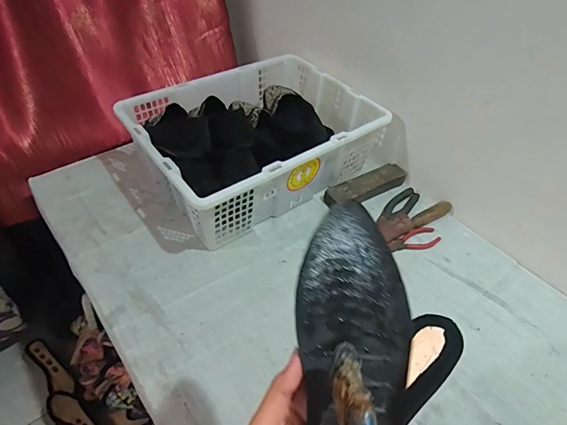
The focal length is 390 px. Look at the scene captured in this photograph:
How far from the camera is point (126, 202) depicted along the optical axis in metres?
0.809

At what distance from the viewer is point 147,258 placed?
716 mm

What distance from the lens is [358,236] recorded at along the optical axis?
27.7 centimetres

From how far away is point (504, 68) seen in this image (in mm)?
647

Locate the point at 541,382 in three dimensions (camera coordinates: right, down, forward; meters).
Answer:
(0.400, 0.264, 0.599)

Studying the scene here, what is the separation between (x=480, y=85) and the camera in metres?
0.686

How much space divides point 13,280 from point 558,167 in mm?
1400

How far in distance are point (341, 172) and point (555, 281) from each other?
1.506 feet

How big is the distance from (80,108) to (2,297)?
1.959ft

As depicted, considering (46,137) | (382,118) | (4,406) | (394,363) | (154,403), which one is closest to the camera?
(394,363)

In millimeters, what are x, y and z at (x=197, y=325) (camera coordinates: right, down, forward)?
(-141, 185, 630)

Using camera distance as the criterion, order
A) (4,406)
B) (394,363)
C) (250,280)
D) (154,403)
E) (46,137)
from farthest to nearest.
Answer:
(4,406) → (46,137) → (250,280) → (154,403) → (394,363)

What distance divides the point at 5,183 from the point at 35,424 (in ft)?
2.531

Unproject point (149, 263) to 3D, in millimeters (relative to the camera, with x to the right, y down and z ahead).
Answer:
(-245, 94, 707)

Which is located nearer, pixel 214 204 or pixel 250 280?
pixel 214 204

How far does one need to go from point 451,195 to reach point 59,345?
1326mm

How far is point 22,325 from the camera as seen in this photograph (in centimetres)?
122.2

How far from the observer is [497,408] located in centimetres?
57.2

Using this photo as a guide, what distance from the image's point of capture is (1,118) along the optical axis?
829 mm

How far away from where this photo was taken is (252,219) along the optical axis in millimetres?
766

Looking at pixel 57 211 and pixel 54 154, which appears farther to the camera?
pixel 54 154

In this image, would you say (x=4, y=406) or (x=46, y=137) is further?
(x=4, y=406)

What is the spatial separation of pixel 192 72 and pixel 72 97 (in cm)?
30.6
